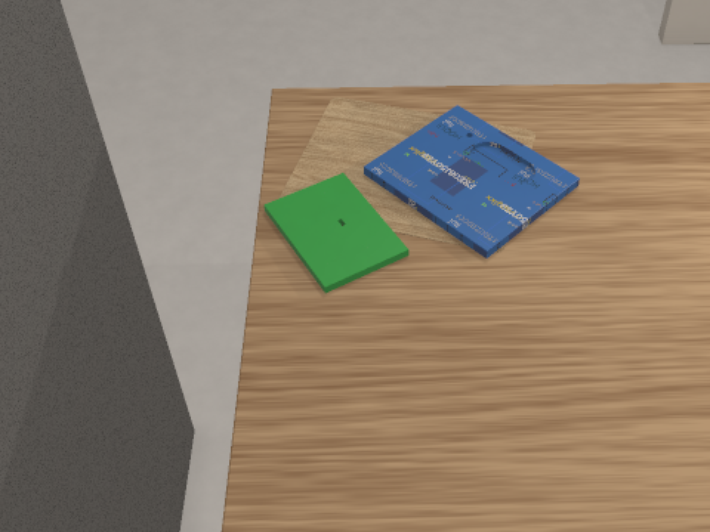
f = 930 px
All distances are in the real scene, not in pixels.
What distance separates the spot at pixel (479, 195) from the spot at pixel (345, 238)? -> 17 centimetres
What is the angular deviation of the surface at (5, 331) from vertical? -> 0 degrees
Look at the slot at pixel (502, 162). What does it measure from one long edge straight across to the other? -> 5 centimetres
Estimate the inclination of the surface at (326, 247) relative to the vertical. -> 90 degrees
